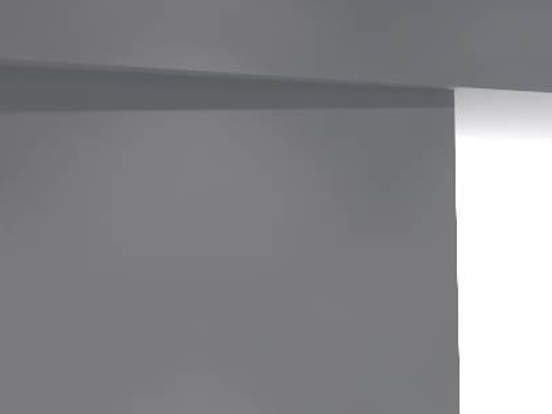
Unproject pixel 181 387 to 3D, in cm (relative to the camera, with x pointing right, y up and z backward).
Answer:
(-23, -44, -284)

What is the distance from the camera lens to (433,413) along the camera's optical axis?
9.87ft

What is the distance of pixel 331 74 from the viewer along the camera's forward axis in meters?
3.00

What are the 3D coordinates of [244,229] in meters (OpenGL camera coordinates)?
(-0.08, -0.06, -2.93)

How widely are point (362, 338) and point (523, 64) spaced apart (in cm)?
85

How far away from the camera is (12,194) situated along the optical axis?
9.16 ft

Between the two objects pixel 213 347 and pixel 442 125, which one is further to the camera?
pixel 442 125

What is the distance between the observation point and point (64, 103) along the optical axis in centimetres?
285

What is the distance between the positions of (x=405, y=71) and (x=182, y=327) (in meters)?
0.87

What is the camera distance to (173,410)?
2831mm

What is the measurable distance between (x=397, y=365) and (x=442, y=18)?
0.90 metres

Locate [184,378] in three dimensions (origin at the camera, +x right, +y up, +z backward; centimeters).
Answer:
(-22, -41, -285)

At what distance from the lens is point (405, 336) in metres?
3.01

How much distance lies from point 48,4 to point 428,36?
3.14 ft

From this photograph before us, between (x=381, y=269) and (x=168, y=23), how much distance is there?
80 centimetres

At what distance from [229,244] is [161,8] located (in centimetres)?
58

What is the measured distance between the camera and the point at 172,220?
288cm

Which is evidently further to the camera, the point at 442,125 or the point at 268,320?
the point at 442,125

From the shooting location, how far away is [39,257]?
279 cm

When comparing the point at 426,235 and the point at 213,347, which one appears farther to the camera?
the point at 426,235

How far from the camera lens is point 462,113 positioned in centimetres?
344
